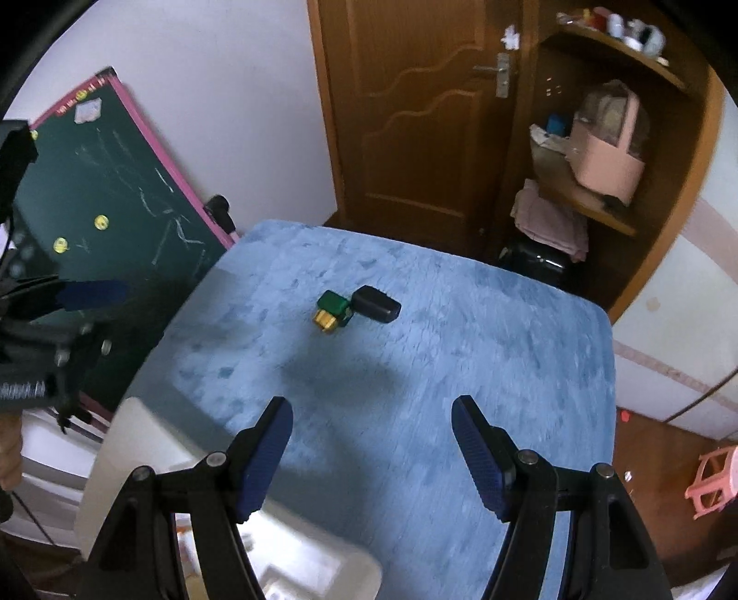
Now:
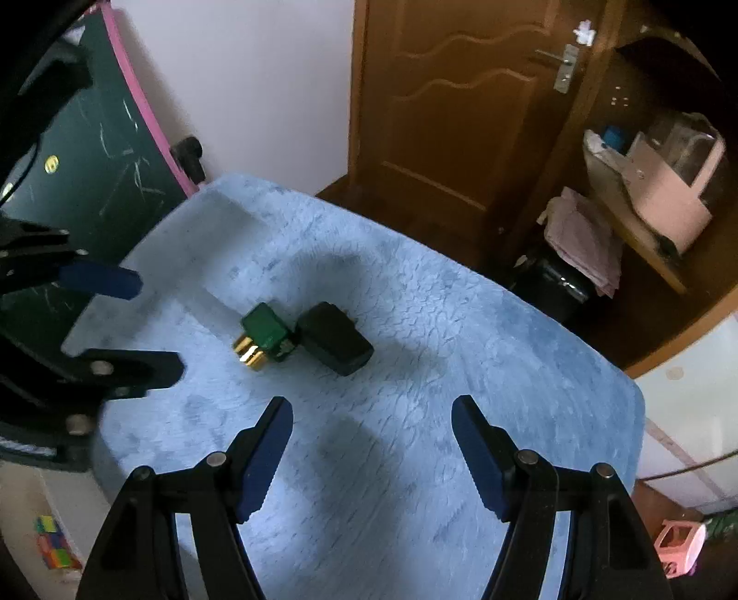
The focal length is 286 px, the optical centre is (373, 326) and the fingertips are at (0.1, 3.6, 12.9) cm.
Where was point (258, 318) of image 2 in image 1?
[327, 298]
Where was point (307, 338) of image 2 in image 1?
[359, 305]
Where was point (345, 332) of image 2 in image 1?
[382, 298]
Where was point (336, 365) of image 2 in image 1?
[380, 317]
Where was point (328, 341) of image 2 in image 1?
[372, 305]
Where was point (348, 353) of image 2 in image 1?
[387, 308]
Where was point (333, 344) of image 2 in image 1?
[376, 305]
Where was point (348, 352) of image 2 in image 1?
[387, 308]
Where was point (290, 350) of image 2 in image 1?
[350, 315]
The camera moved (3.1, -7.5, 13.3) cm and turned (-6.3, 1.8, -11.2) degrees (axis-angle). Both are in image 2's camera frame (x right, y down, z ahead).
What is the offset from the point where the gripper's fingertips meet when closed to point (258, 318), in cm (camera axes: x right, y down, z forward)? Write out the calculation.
In image 1: (327, 298)
Lens distortion: too large to triangulate
Depth ≈ 19.7 cm
Right of the camera ≈ -8.4 cm
Down from the camera ≈ -0.6 cm
From the fingertips = (right, down, depth) - fingertips = (-8.4, -0.6, 19.7) - (0.1, 3.6, 12.9) = (-8.5, -4.2, 6.8) cm
Would the fingertips close on that exact spot? no
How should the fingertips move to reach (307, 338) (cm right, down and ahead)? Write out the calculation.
In image 1: (359, 305)
Lens distortion: small
Without the rotation = (359, 305) rotated by (6.3, -1.8, 11.2) degrees = (357, 270)
Parallax in y = 270 - 338 = -68 px
Pixels from centre = 270 - 326 = -56 px
Depth = (focal length * move down - pixels from centre * move ahead) / parallax = (286 * (-7.5) - (-56) * 13.3) / (-68) = (-2145 - (-744.8)) / (-68) = -1400.2 / (-68) = 20.6 cm
Right of the camera = (x - centre x) * depth / focal length = (307 - 373) * 20.6 / 286 = -4.8 cm
Down from the camera = (y - centre y) * depth / focal length = (338 - 326) * 20.6 / 286 = 0.9 cm
From the fingertips = (right, down, depth) - fingertips = (-4.8, 0.9, 20.6) - (0.1, 3.6, 12.9) = (-4.9, -2.7, 7.7) cm
Would the fingertips close on that exact spot? no
